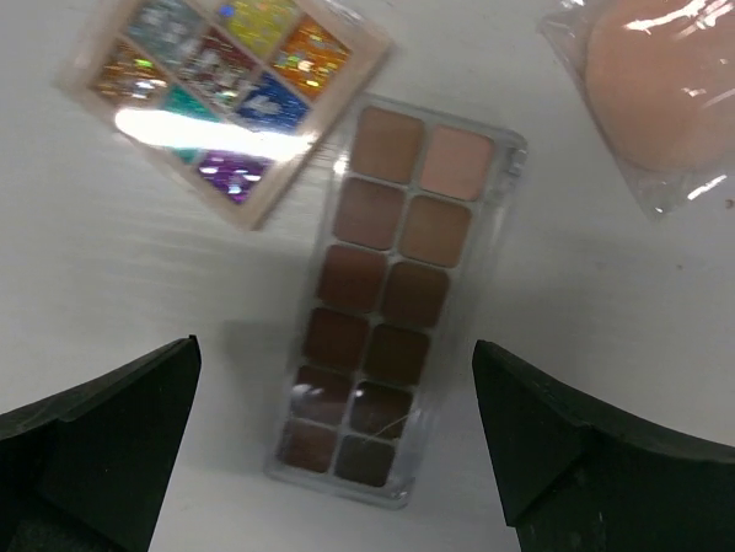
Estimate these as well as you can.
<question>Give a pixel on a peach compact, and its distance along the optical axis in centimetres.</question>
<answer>(668, 92), 13.5 cm</answer>
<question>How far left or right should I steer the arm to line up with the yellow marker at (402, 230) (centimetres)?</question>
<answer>no yellow marker visible</answer>
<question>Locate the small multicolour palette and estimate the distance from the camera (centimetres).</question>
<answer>(225, 105), 14.7 cm</answer>
